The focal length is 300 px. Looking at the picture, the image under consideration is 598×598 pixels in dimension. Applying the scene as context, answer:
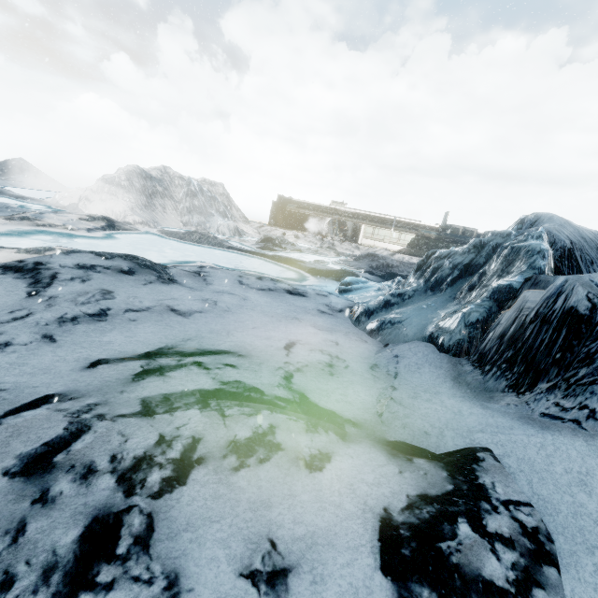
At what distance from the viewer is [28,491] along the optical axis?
9.90 ft

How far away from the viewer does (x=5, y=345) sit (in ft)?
18.3

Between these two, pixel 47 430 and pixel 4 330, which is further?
pixel 4 330

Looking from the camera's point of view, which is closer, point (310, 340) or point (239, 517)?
point (239, 517)

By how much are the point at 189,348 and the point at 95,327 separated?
91.6 inches

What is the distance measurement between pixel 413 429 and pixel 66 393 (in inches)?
220

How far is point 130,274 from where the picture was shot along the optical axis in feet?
35.1

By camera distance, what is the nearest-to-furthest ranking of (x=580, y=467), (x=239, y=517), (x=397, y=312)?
(x=239, y=517)
(x=580, y=467)
(x=397, y=312)

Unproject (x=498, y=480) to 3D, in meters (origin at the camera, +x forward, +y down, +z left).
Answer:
(3.89, 2.37, -2.60)

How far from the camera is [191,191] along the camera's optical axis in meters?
33.8

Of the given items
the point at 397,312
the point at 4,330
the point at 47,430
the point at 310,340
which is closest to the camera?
the point at 47,430

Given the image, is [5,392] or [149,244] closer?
[5,392]

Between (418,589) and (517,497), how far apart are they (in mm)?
1855

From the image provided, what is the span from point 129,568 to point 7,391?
362cm

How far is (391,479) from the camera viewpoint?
3908 millimetres

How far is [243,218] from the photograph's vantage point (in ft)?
138

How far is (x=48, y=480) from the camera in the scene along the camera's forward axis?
3121 mm

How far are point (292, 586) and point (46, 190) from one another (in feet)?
185

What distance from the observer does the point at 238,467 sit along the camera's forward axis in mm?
3580

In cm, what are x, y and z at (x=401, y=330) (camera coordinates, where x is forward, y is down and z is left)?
(939, 98, -321)

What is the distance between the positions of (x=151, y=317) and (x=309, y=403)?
5237mm

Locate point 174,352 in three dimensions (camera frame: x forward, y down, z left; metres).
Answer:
(6.45, 1.16, 2.69)

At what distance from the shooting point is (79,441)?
3.60 meters
